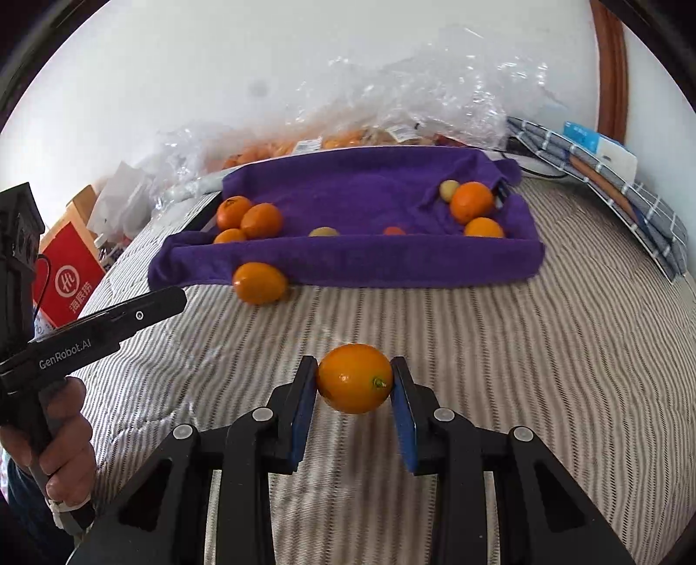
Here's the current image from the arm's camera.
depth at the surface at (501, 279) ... 7 in
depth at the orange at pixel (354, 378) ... 4 in
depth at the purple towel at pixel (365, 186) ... 12 in
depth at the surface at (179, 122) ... 17 in
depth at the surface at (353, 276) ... 7 in
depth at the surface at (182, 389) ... 6 in
